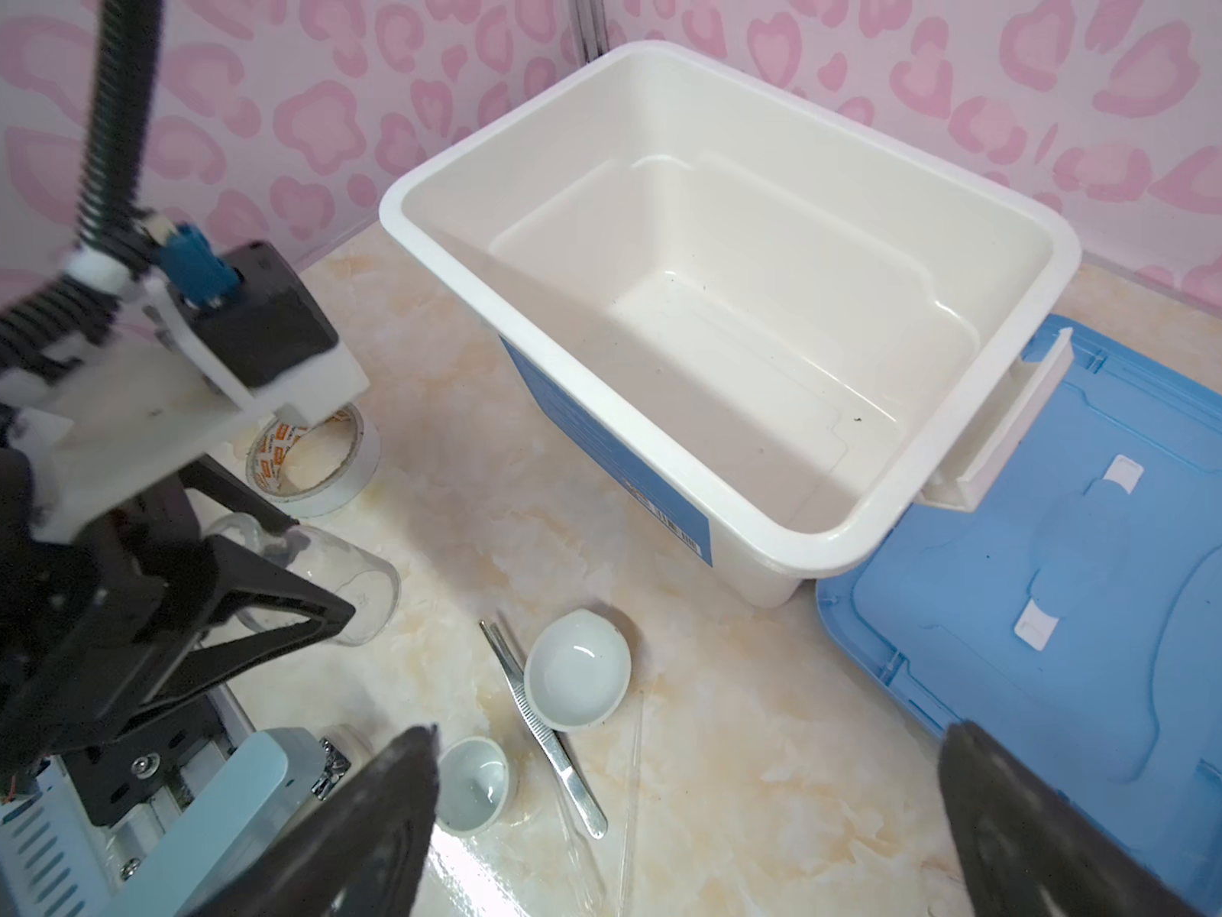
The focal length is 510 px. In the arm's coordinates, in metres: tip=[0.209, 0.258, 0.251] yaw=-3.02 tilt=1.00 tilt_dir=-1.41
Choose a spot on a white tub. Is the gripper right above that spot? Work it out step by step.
White tub: pixel (831, 134)
Going straight down, the gripper lands at: (707, 773)
Error right in the image ≈ 0.085 m
Error up in the image ≈ 0.310 m
Image right, in the arm's axes = (cos(yaw), sin(yaw)) = (cos(-3.02), sin(-3.02)) = (-0.993, -0.121)
Image up, in the arm's axes = (-sin(yaw), cos(yaw)) = (0.121, -0.993)
Move = error right * image right + error up * image up = 0.085 * (-0.993, -0.121) + 0.310 * (0.121, -0.993) = (-0.047, -0.318) m
Target = tip + move = (0.209, 0.258) + (-0.047, -0.318) = (0.162, -0.060) m
Distance to move = sqrt((-0.047)^2 + (-0.318)^2) = 0.321 m
Lined up (within 0.02 m)? 0.321 >= 0.02, so no
